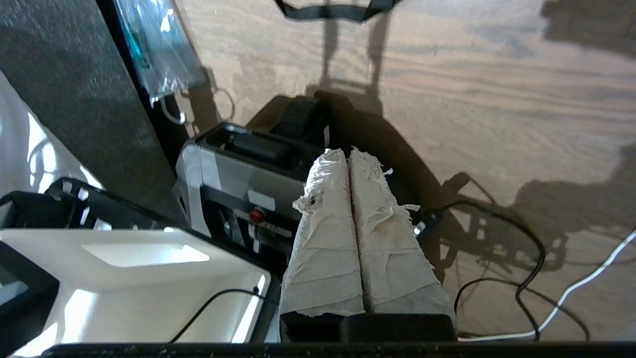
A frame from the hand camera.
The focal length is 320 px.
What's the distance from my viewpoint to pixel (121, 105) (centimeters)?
76.6 centimeters
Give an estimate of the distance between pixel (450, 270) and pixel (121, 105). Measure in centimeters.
91.1 centimeters
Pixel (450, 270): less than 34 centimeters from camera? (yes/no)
No
